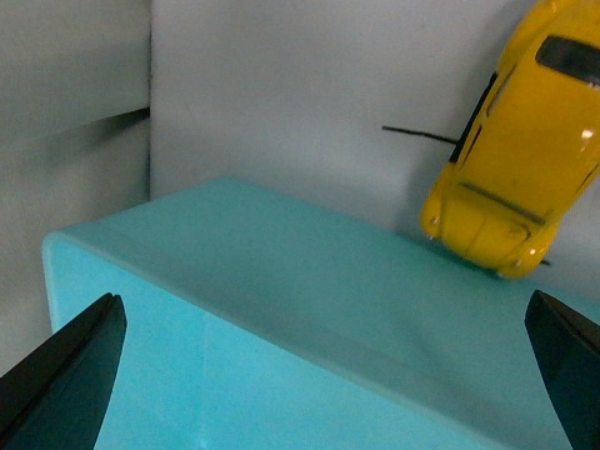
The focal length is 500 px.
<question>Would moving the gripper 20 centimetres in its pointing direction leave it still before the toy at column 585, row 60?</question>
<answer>No.</answer>
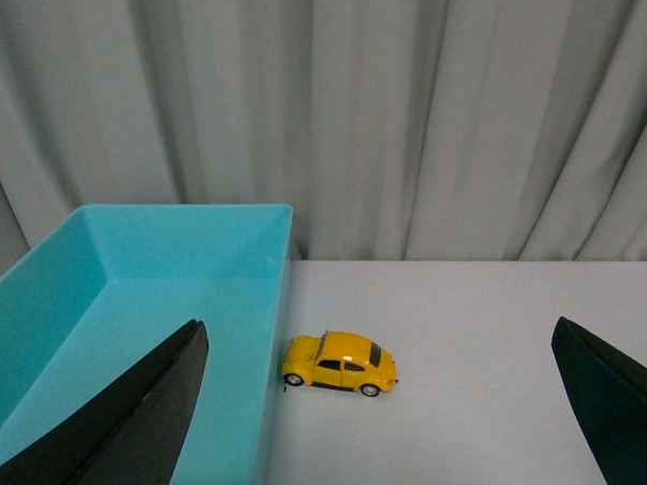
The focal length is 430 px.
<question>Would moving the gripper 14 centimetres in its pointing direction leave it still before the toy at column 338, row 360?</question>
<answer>Yes.</answer>
